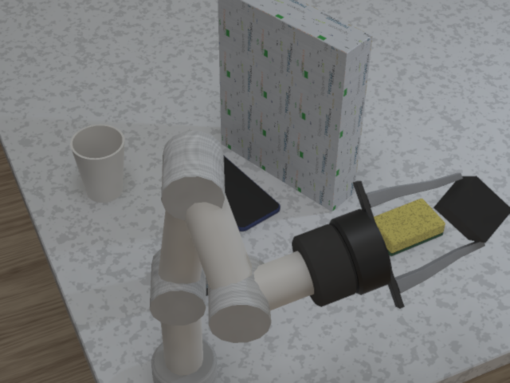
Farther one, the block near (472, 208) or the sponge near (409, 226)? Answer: The sponge.
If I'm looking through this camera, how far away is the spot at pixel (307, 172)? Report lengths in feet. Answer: Approx. 4.3 feet.
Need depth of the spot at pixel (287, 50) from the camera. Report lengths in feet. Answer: Approx. 3.9 feet.
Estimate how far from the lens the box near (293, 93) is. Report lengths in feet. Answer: Approx. 4.0 feet.
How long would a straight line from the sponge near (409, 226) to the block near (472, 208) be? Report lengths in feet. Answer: Approx. 1.2 feet.
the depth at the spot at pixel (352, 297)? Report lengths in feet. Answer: Approx. 3.9 feet.
